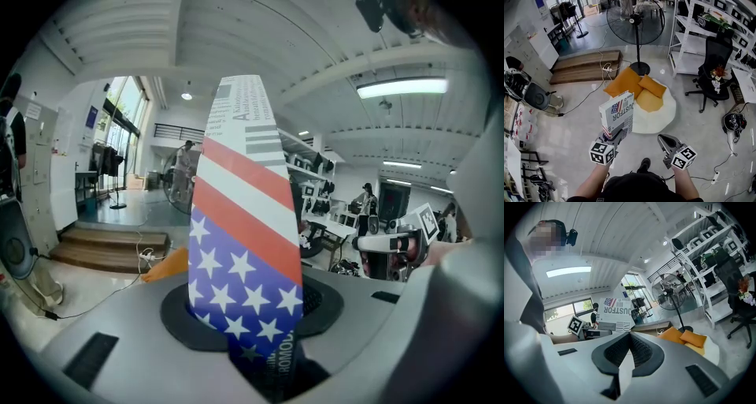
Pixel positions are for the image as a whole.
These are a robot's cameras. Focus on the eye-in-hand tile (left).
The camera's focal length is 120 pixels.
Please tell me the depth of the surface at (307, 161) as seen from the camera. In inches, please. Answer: 77.5in
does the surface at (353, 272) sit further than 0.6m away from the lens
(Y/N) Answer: Y
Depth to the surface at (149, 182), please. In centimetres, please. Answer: 473.7cm
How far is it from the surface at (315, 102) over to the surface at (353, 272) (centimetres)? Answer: 301.1cm
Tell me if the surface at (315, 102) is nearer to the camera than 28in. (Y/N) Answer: N
